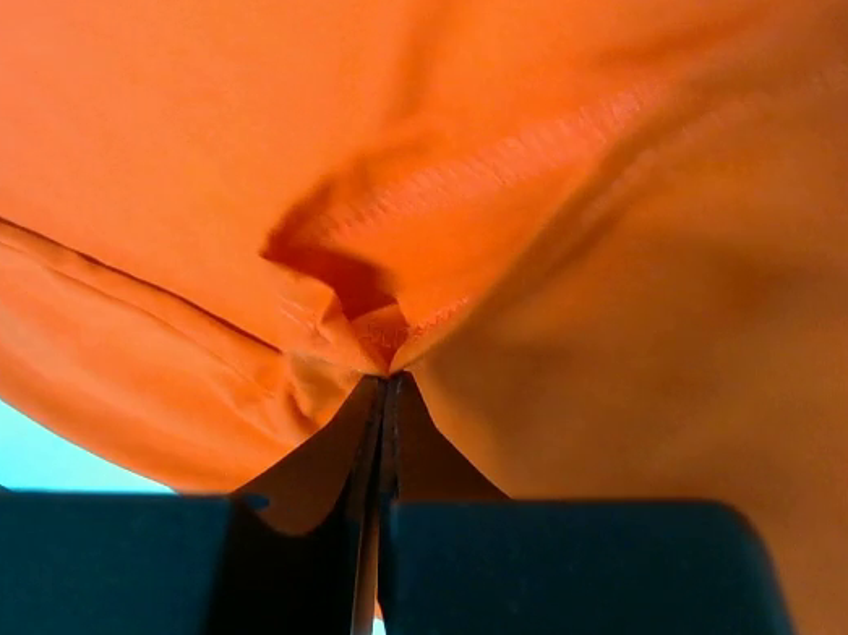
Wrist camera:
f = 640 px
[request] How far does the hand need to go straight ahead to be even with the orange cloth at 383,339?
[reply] 2.5 centimetres
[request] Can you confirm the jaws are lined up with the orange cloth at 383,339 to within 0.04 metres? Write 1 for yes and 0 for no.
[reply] 1
